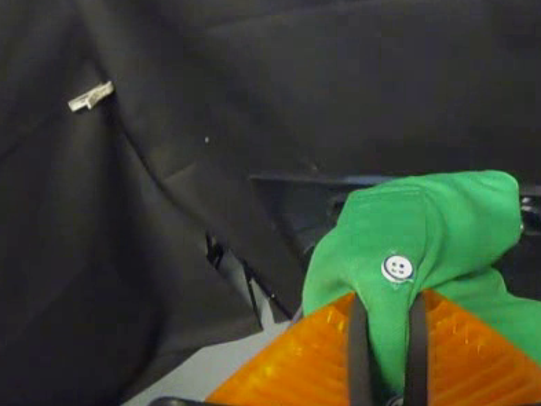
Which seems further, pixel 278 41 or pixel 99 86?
pixel 99 86

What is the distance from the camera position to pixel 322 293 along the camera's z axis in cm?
16.5

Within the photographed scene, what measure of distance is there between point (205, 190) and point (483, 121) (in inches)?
28.50

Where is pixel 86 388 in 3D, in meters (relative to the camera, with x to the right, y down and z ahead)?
(-0.681, 0.763, 1.352)

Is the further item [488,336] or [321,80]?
[321,80]

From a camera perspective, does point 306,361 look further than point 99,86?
No

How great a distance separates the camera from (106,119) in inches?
39.77

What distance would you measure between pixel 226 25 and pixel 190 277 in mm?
927

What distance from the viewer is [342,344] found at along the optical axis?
0.116 meters

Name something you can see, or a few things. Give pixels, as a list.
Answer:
- green garment [424,242]

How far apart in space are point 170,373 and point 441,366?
1717mm

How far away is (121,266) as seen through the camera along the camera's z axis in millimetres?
1228

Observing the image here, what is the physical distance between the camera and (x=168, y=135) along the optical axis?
1036 millimetres

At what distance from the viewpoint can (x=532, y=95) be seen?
22.73 inches

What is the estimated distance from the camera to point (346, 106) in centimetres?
75.6

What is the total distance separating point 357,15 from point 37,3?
671mm

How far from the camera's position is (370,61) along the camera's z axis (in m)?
0.667

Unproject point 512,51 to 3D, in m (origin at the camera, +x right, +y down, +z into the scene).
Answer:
(0.343, -0.243, 0.543)
